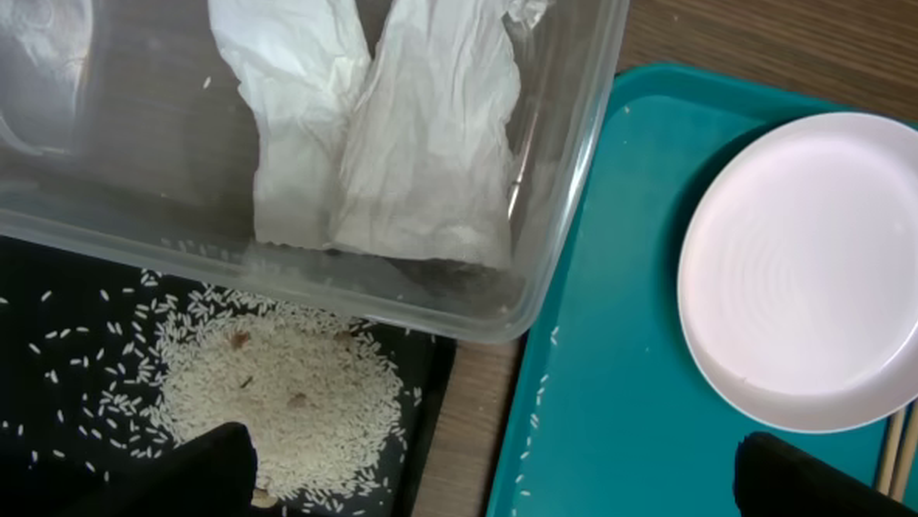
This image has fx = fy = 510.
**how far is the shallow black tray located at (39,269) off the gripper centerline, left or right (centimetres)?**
25.5 centimetres to the left, more or less.

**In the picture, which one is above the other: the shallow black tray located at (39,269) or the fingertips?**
The shallow black tray located at (39,269) appears above the fingertips in the picture.

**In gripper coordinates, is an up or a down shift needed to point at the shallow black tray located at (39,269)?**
Shift down.

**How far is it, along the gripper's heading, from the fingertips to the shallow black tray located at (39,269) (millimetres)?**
179 millimetres or so.

